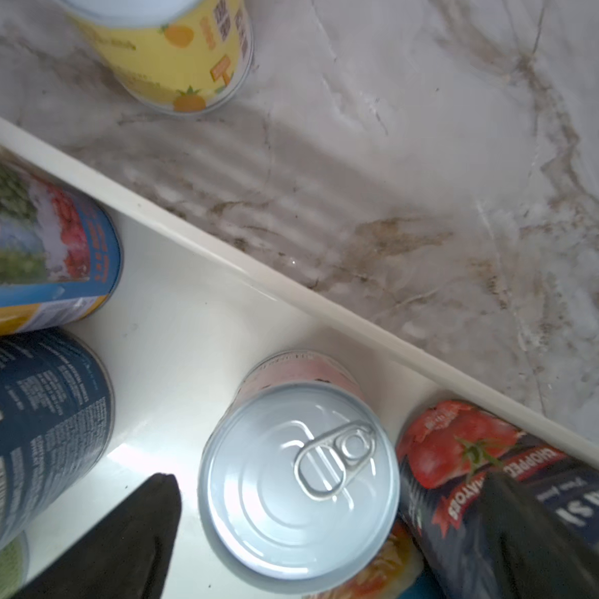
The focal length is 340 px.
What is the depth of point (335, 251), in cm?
19.0
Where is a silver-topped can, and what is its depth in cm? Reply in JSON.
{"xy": [300, 486], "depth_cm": 12.8}
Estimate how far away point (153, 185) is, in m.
0.179
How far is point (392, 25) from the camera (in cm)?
19.0
